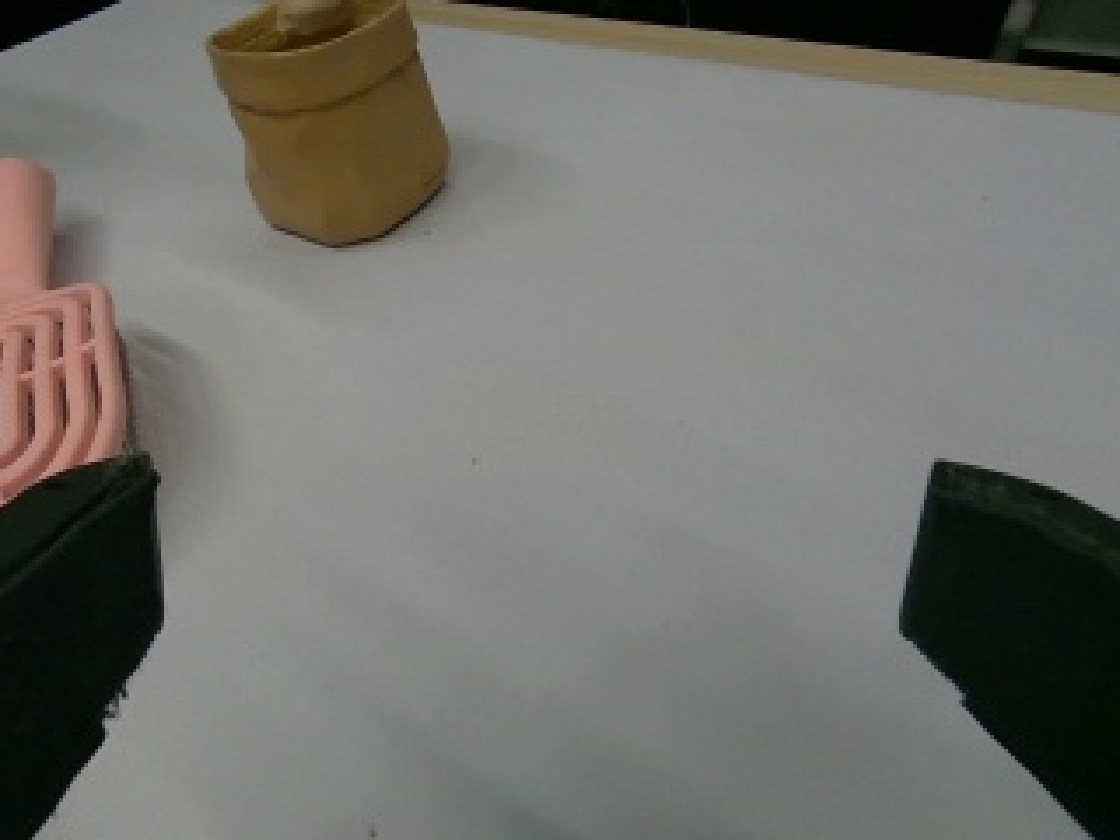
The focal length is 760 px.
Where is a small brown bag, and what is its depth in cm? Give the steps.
Location: (327, 96)
Edges: (245, 144), (427, 91)
Apparent size = √((427 - 245)² + (144 - 91)²) = 190 px
Physical size ≈ 7.2 cm
Distance = focal length × physical size / apparent size = 760 × 7.2 / 190 = 28.8 cm
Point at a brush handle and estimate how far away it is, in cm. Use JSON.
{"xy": [19, 187], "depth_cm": 31.1}
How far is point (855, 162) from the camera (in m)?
0.304
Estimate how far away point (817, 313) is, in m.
0.244
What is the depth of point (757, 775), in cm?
15.1
